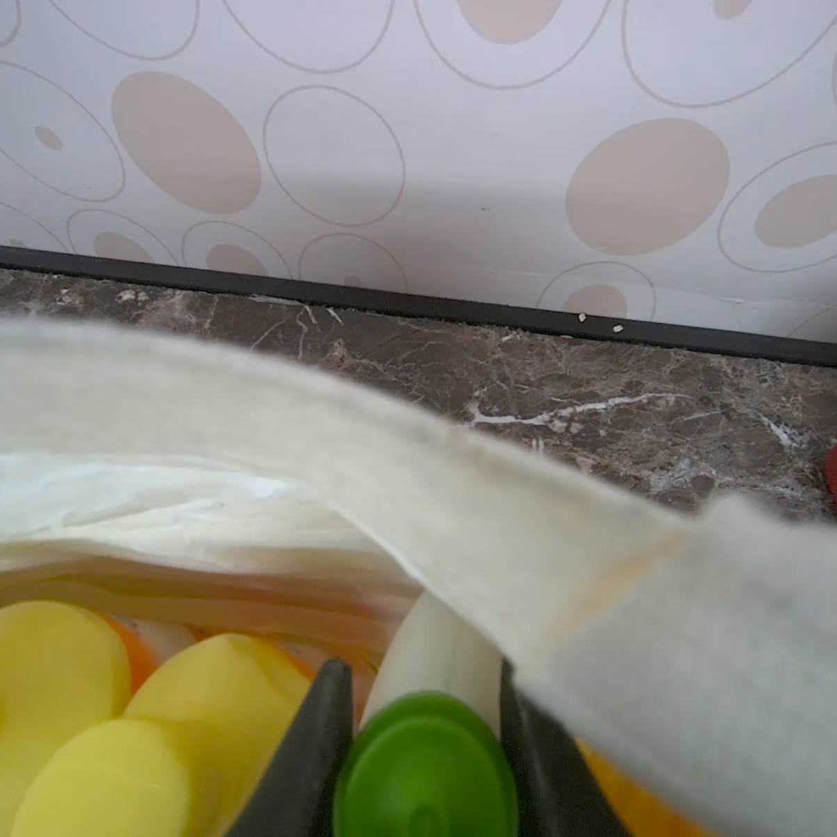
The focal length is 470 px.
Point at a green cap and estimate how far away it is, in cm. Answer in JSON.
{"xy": [426, 777], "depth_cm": 6.7}
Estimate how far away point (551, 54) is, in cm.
26.4
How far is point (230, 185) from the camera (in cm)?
37.1
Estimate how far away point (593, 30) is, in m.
0.251
